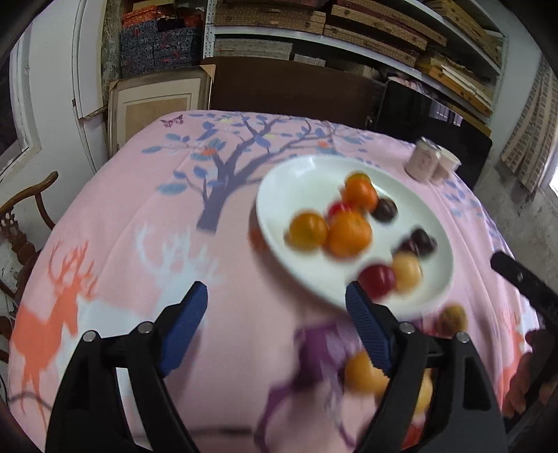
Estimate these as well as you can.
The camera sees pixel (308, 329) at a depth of 17 cm.
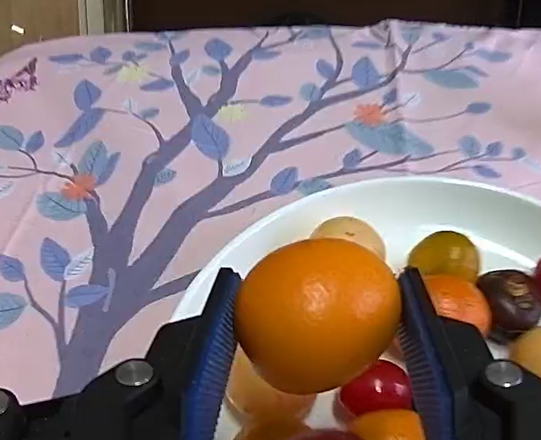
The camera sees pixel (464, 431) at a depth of 7 cm.
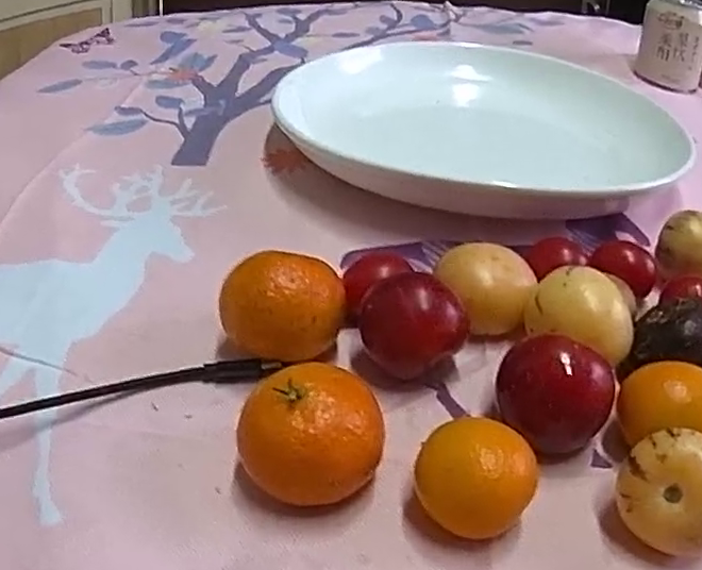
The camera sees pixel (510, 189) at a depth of 29 cm.
